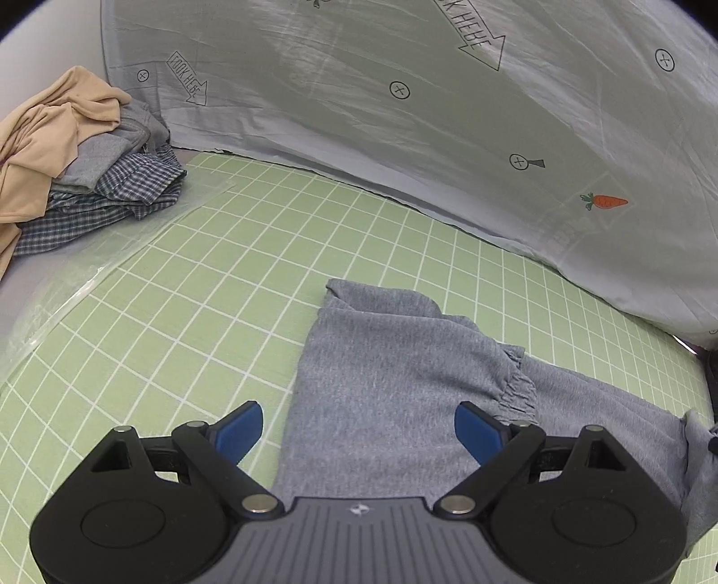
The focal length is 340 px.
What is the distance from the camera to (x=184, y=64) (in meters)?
0.41

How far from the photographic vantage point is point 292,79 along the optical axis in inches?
15.55

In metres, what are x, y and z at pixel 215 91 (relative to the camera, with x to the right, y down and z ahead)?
(-0.252, -0.413, 0.445)

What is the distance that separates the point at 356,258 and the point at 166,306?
21.6 cm

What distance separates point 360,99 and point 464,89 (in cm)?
14.8

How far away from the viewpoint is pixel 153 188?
346 millimetres

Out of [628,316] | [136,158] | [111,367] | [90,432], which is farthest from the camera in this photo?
[628,316]

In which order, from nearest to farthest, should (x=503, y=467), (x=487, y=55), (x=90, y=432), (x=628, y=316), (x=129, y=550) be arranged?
(x=129, y=550)
(x=503, y=467)
(x=90, y=432)
(x=487, y=55)
(x=628, y=316)

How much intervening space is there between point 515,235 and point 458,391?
1.037 ft

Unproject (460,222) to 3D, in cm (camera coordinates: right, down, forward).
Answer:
(15.3, -15.6, 47.2)

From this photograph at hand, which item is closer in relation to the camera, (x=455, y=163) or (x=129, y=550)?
(x=129, y=550)

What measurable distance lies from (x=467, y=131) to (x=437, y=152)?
5.7cm

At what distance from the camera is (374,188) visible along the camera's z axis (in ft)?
1.56

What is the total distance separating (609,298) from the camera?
0.45 metres

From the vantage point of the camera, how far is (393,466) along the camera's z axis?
214mm

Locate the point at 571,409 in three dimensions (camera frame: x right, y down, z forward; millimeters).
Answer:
(236, 91, 309)

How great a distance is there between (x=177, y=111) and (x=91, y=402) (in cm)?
55.0

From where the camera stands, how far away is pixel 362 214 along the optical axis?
439 mm

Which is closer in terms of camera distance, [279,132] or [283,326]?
[283,326]

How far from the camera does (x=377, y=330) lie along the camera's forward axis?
0.28 metres

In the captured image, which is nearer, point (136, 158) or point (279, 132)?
point (136, 158)

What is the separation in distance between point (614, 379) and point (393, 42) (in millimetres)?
534

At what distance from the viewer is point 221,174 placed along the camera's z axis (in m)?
0.45
